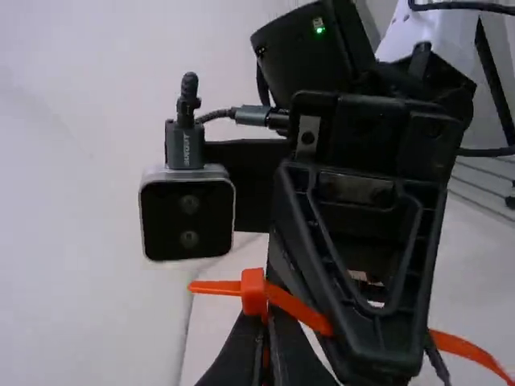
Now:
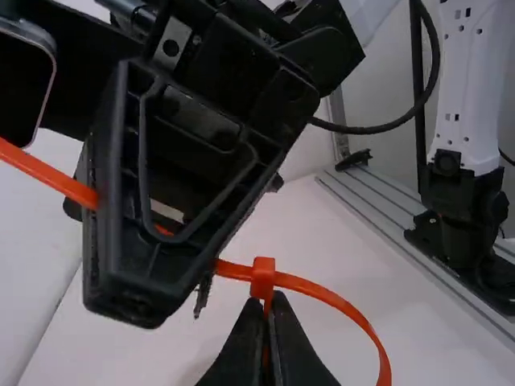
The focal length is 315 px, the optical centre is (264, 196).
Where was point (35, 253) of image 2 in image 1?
[158, 293]
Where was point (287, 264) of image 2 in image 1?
hidden
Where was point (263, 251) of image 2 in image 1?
hidden
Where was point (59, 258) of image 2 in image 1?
[175, 293]
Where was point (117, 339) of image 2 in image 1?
hidden
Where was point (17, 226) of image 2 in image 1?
[139, 273]
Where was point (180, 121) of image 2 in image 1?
moved
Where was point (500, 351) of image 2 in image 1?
out of view
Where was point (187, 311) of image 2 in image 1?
hidden
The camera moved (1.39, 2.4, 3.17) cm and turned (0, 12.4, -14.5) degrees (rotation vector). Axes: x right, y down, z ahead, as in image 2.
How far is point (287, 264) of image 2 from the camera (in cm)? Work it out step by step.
In image 1: hidden, so can't triangulate
Depth: about 59.8 cm
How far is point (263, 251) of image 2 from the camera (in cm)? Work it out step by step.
In image 1: hidden, so can't triangulate
Depth: about 66.0 cm
